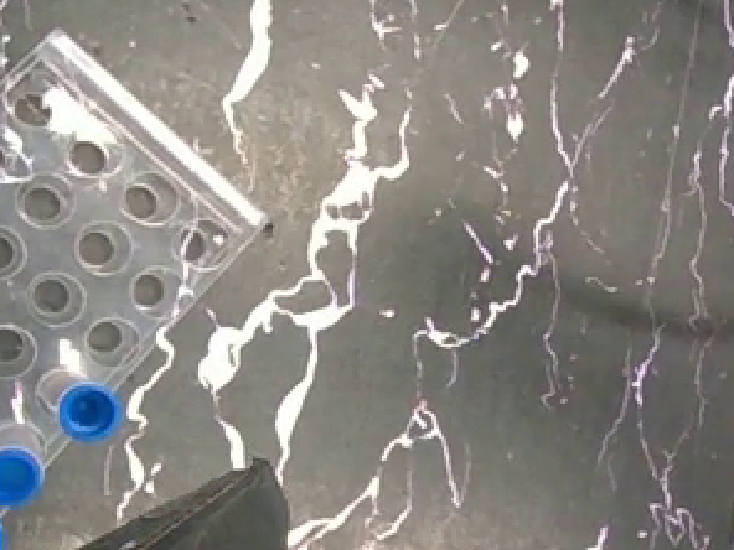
How much distance lies between the spot at pixel 301,1 and the spot at pixel 526,439, point to point in m? A rough figure will do.
Roughly 0.17 m.

How much distance lies between the spot at pixel 526,541 and the spot at pixel 142,385, point to point in m? A rough figure will do.
Roughly 0.15 m.

How much distance lies between the spot at pixel 360,199 and the spot at pixel 125,48, point to point in m? A rough figure will do.
Roughly 0.08 m.

So how far away from us is the spot at pixel 360,199 in this picture in m? A rough figure will do.
Roughly 0.38 m.

Give the depth of the spot at pixel 125,48 relative to the camera. Use m. A rough figure will do.
Roughly 0.36 m.

The spot at pixel 526,439 is how far from the camera in m? A rough figure will do.
Roughly 0.39 m.

For this image, determine the depth of the spot at pixel 301,1. Use m. A rough figure will do.
Roughly 0.37 m.

At what distance from the camera does the spot at pixel 526,541 appear in m? A rough figure will do.
Roughly 0.40 m.

